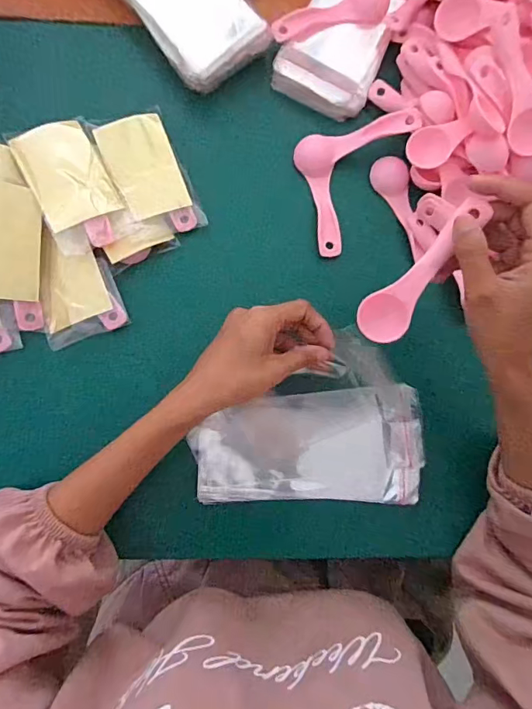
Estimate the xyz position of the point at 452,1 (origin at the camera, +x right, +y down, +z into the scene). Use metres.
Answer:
(0.157, -0.297, 0.368)

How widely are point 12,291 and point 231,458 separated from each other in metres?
0.231

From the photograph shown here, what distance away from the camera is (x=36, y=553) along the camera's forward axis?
291 millimetres

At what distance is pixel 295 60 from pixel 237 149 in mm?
92

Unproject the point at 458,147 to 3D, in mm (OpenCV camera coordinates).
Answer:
(166, -178, 376)

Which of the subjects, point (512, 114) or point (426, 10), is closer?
point (512, 114)

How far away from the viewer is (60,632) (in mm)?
300

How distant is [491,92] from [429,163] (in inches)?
2.80

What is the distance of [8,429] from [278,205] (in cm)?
30.9

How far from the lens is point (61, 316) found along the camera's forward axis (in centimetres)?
37.2

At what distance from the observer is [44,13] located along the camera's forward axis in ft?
1.331

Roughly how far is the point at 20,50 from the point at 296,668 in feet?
1.829

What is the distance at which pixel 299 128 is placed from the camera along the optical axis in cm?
41.7

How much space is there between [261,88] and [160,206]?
0.160 meters

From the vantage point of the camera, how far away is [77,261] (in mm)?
366

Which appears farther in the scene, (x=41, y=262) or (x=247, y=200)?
(x=247, y=200)

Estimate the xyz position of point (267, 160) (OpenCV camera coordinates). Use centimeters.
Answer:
(0.1, -18.4, 41.5)

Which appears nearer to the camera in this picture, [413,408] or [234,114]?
[413,408]

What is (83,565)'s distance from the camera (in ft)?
1.003

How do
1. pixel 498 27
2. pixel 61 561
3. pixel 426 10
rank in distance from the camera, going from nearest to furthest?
pixel 61 561 → pixel 498 27 → pixel 426 10

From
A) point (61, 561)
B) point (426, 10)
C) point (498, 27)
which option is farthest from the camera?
point (426, 10)

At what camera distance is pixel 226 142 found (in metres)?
0.413

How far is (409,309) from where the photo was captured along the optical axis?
1.000 feet
